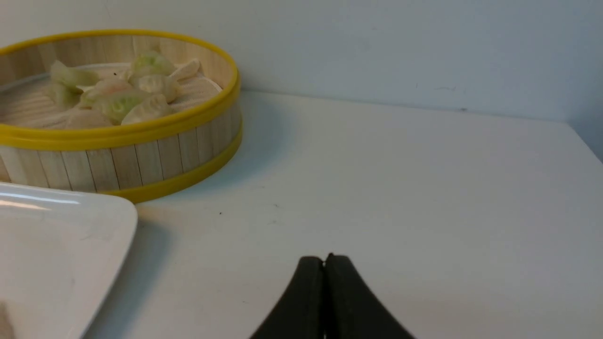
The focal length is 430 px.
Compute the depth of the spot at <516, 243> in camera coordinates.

It's 0.363 metres away.

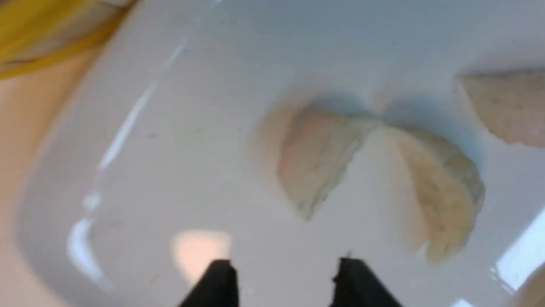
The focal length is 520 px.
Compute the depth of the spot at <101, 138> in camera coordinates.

It's 0.181 metres away.

